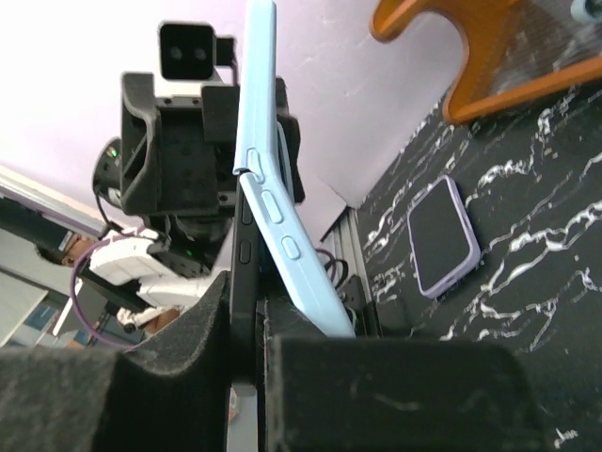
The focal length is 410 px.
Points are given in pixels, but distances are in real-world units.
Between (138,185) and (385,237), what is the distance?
1.409 feet

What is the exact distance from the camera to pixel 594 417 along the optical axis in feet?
0.824

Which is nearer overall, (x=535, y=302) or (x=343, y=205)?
(x=535, y=302)

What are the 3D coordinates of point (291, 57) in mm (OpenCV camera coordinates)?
(-17, -266, 649)

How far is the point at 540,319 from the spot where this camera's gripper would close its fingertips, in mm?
261

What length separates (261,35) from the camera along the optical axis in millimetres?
153

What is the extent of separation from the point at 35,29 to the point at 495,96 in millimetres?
670

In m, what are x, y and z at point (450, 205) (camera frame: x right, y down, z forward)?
(0.165, -0.023, 0.470)

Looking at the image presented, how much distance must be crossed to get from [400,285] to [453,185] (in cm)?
13.2

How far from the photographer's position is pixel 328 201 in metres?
0.775

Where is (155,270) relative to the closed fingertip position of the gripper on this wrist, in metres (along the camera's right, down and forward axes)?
(-0.163, 0.037, 0.352)

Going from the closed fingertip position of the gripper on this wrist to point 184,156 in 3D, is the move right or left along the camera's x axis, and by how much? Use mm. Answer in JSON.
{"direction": "left", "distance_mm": 58}

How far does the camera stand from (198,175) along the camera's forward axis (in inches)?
10.44

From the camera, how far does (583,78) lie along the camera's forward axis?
1.197 feet

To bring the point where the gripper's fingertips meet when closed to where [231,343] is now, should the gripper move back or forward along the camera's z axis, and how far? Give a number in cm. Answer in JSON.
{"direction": "back", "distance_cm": 4.6}

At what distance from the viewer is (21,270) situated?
2904 mm

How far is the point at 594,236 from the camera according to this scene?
307 millimetres

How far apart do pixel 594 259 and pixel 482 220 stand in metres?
0.132

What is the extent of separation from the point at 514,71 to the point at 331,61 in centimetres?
26.8

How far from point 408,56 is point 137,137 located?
522mm

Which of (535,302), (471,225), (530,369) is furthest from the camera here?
(471,225)

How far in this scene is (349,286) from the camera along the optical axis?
610mm

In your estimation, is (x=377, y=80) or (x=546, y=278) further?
(x=377, y=80)

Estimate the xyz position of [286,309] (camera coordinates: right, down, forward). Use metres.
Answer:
(-0.004, 0.021, 0.103)

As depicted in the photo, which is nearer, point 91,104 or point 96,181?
point 96,181

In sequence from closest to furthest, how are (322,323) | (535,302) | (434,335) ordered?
1. (322,323)
2. (535,302)
3. (434,335)

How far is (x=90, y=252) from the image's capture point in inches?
20.98
